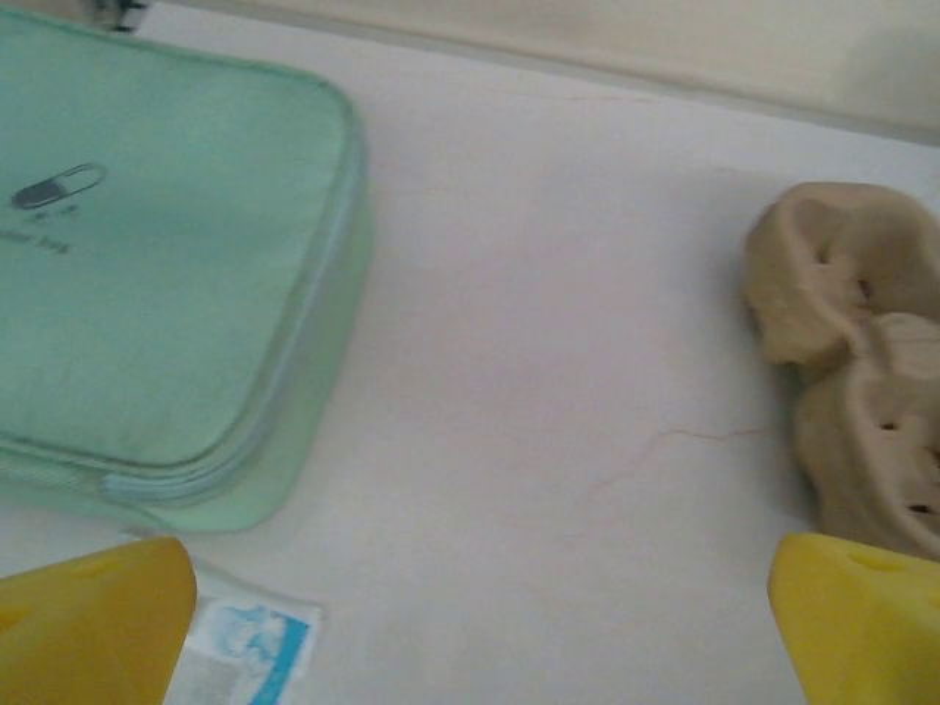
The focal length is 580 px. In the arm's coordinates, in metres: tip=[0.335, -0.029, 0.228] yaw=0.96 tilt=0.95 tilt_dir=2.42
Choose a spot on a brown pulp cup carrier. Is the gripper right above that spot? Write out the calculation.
Brown pulp cup carrier: pixel (843, 256)
Where the gripper would land: (417, 629)
Gap right in the image ≈ 0.256 m
Gap up in the image ≈ 0.207 m
Image right, in the arm's axes = (cos(yaw), sin(yaw)) = (cos(0.96), sin(0.96)) = (0.574, 0.819)
Image up, in the arm's axes = (-sin(yaw), cos(yaw)) = (-0.819, 0.574)
Move = gap right · image right + gap up · image up = 0.256 · (0.574, 0.819) + 0.207 · (-0.819, 0.574) = (-0.023, 0.328) m
New position = tip + move = (0.335, -0.029) + (-0.023, 0.328) = (0.312, 0.299) m
Distance to move = √((-0.023)² + 0.328²) = 0.329 m
Lined up (within 0.02 m)? 0.329 ≥ 0.02, so no
